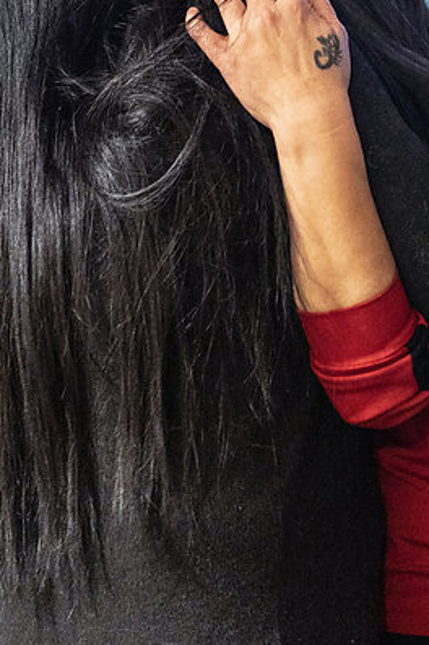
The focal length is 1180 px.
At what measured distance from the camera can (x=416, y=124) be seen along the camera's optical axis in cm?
91

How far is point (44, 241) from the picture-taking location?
86 centimetres

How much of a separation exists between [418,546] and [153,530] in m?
0.28

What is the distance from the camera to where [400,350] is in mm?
871

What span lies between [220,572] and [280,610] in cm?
6

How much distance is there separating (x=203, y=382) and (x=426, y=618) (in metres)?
0.34

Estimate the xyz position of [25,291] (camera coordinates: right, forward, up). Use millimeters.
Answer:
(-138, 874, 23)

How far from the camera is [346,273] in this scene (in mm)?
844

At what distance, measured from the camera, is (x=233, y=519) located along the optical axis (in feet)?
2.89

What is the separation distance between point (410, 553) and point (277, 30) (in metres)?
0.49

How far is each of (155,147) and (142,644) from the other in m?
0.36

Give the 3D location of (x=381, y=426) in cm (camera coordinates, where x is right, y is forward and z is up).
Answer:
(13, 91, -8)

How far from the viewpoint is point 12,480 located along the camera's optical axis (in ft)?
3.08

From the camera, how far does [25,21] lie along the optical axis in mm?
867

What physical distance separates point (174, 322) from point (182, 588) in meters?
0.20

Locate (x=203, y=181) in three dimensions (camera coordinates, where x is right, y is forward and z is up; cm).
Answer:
(-1, 83, 10)

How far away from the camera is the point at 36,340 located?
87 centimetres

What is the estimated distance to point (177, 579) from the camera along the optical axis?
34.8 inches
